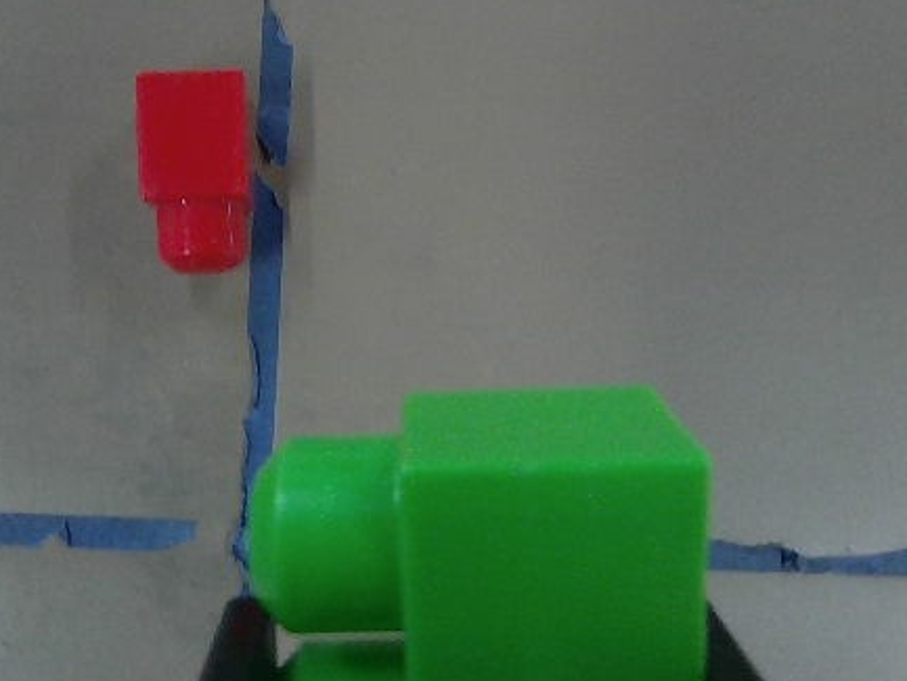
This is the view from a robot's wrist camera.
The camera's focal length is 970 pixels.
**How much distance lies between the red block at pixel (193,147) and the green block at pixel (524,533), point to point in cm? Digits only.**
19.3

**What's the grasp width for the red block at pixel (193,147) in cm? Digits only.**
3.1

**Tell me how long the red block at pixel (193,147) is, end to end. Give it in cm. Digits only.**
5.8

